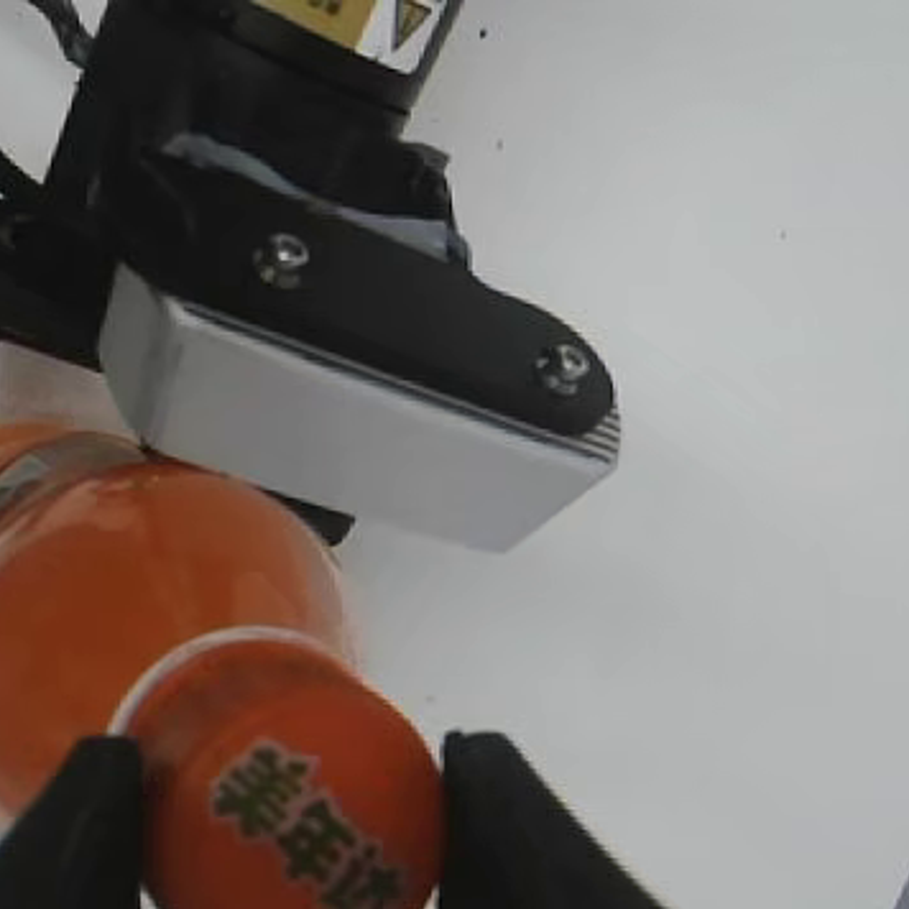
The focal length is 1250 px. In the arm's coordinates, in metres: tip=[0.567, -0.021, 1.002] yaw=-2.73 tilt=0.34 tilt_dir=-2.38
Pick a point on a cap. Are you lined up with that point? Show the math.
Cap: pixel (294, 843)
Where the gripper would land: (295, 831)
Gap right in the image ≈ -0.003 m
Gap up in the image ≈ 0.005 m
Image right, in the arm's axes = (cos(yaw), sin(yaw)) = (cos(-2.73), sin(-2.73)) = (-0.916, -0.400)
Image up, in the arm's axes = (-sin(yaw), cos(yaw)) = (0.400, -0.916)
Move = gap right × image right + gap up × image up = -0.003 × (-0.916, -0.400) + 0.005 × (0.400, -0.916) = (0.005, -0.003) m
Goal = tip + move = (0.567, -0.021) + (0.005, -0.003) = (0.572, -0.024) m
Distance to move = √(0.005² + (-0.003)²) = 0.006 m
Lined up (within 0.02 m)? 0.006 < 0.02, so yes
